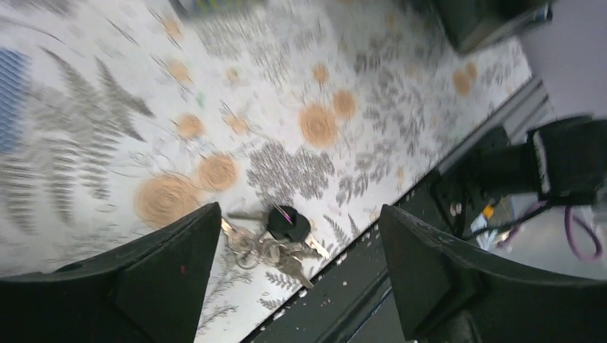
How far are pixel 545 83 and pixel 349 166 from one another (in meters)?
0.510

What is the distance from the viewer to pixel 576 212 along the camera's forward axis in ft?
1.811

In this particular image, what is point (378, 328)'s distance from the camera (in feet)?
0.932

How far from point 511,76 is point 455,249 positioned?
548 millimetres

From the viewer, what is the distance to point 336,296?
26.8 cm

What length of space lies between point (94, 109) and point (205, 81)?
0.078 m

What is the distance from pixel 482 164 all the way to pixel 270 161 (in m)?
0.273

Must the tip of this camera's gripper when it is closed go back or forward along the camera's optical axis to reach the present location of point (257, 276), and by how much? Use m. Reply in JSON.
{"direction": "forward", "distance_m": 0.086}

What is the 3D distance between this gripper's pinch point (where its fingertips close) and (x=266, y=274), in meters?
0.112

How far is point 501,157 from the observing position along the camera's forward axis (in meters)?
0.357

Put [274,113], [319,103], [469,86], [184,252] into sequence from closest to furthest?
1. [184,252]
2. [274,113]
3. [319,103]
4. [469,86]

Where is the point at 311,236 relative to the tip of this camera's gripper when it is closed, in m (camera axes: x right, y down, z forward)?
(0.007, 0.034, 0.113)

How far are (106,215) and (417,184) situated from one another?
298 millimetres

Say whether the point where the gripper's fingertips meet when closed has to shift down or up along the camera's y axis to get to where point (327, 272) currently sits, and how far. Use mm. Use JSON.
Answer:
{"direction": "down", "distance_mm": 66}

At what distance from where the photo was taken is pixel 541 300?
49mm

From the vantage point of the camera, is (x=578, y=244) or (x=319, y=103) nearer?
(x=319, y=103)

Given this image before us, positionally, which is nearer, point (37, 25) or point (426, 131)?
point (37, 25)

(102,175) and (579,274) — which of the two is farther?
(579,274)

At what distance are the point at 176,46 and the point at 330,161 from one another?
15.8 centimetres

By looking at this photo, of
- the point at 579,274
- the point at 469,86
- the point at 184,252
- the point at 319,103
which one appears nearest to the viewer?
the point at 184,252

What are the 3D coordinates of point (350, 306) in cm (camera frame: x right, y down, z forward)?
(4.0, 11.8, 27.3)

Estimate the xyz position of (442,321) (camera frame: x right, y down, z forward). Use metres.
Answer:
(0.038, 0.040, 0.084)

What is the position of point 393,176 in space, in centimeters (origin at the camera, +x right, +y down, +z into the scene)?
(9.4, 0.2, 32.8)

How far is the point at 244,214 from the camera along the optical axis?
23.8 cm

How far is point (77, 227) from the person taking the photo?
0.184 metres

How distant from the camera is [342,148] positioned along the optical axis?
0.980ft

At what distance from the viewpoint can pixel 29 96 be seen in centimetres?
18.2
